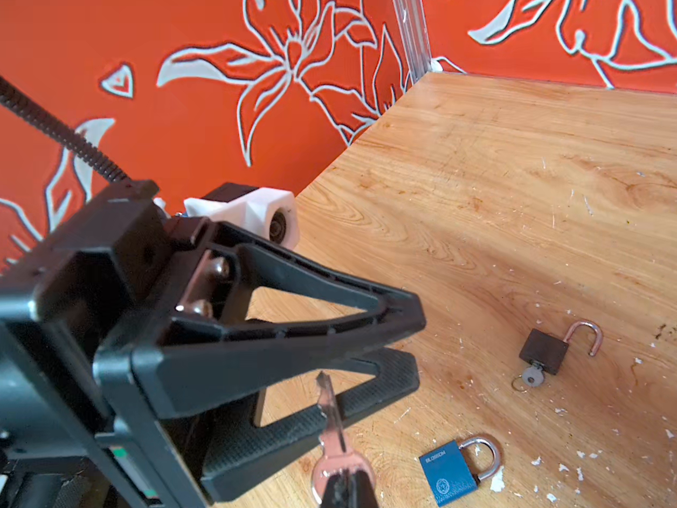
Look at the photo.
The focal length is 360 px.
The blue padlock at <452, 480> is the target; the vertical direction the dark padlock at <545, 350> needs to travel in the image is down.
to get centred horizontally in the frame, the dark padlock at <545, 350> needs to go left.
